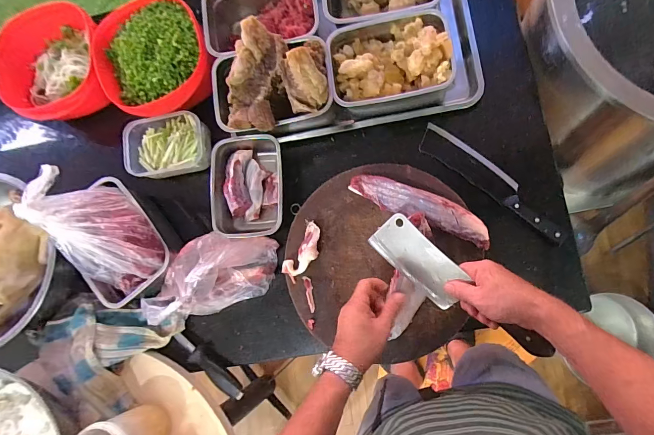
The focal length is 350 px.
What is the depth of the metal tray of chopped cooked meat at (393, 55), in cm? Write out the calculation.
Edges: (331, 77), (452, 55)
True size ≈ 21.3 cm
Size in the image = √((452 − 331)² + (77 − 55)²) = 123 px
Depth = focal length × true size / size in the image = 350 × 21.3 / 123 = 60.6 cm
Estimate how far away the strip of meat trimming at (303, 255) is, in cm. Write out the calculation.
Edges: (319, 228), (288, 277)
True size ≈ 9.8 cm
Size in the image = √((319 − 288)² + (277 − 228)²) = 58 px
Depth = focal length × true size / size in the image = 350 × 9.8 / 58 = 59.1 cm
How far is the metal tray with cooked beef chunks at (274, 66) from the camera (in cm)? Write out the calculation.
Edges: (250, 15), (250, 130)
True size ≈ 19.4 cm
Size in the image = 130 − 15 = 115 px
Depth = focal length × true size / size in the image = 350 × 19.4 / 115 = 59.0 cm
